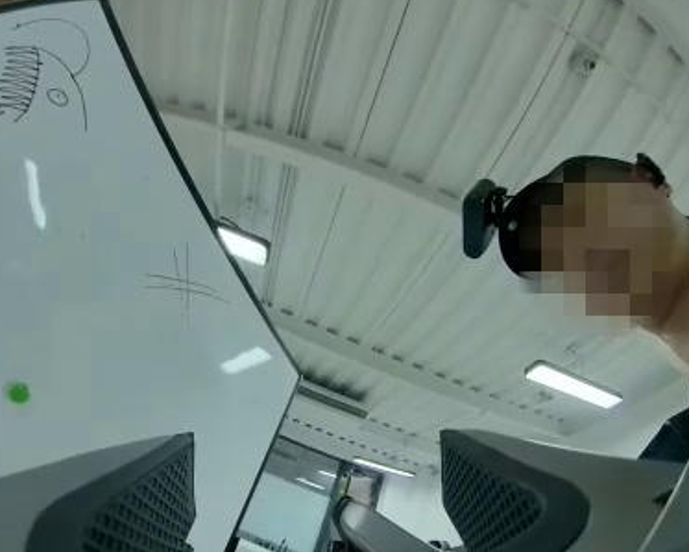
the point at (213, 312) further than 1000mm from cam no
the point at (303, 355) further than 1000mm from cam yes
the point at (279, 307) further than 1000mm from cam yes
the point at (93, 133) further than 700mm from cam no
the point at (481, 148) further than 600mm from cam yes
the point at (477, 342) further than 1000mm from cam yes
